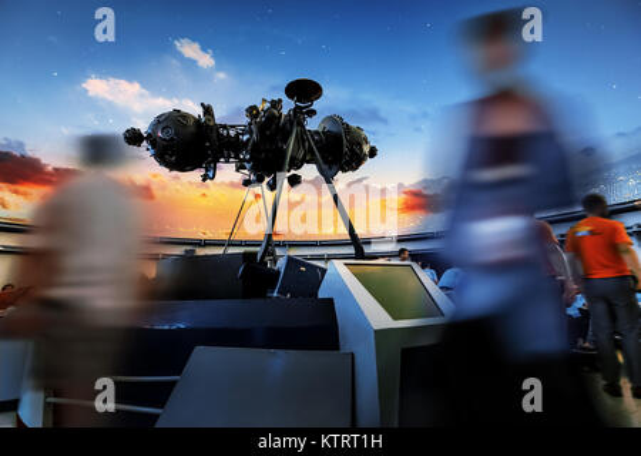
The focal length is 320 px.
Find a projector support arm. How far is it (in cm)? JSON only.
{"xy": [336, 201], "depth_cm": 337.3}
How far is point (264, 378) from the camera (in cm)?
156.1
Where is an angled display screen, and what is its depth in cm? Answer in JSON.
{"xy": [396, 289], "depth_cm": 197.0}
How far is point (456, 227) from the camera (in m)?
1.434
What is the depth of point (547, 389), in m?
1.321
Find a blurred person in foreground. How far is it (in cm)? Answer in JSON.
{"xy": [507, 247], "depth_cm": 132.7}
